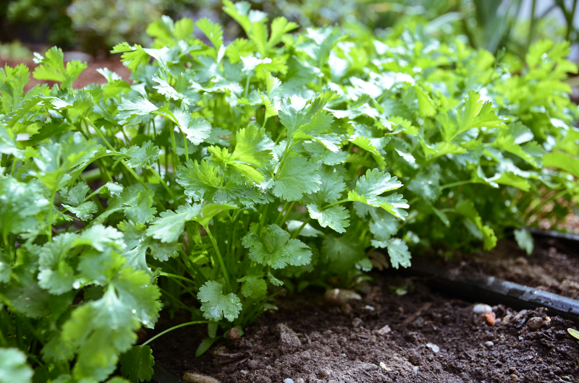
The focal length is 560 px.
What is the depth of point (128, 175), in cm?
33.4
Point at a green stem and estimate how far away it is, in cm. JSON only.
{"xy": [174, 328], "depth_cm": 28.8}
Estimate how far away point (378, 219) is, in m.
0.330
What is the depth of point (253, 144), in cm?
27.3
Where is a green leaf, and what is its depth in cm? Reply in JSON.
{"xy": [276, 248], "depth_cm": 28.5}
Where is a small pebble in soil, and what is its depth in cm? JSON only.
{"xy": [340, 296], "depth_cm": 37.2}
